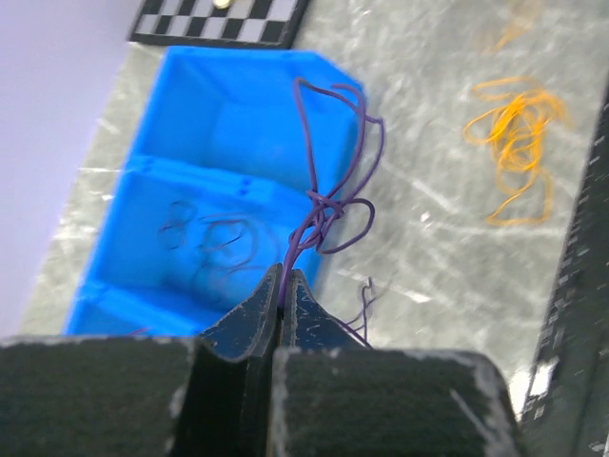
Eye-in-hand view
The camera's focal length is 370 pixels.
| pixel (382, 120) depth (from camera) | 44.8 centimeters |
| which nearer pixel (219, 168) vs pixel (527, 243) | Pixel (527, 243) |
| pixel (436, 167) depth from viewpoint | 41.5 centimeters |
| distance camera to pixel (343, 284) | 42.5 centimeters |
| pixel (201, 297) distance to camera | 48.4 centimeters |
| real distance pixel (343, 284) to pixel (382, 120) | 20.1 centimeters |
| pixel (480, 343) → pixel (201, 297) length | 33.0 centimeters |
